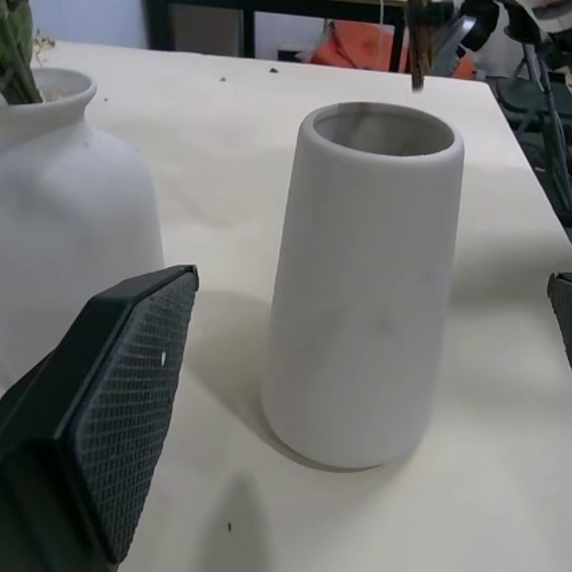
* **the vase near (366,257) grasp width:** 2.6 inches.
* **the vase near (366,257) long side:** 5.8 inches.
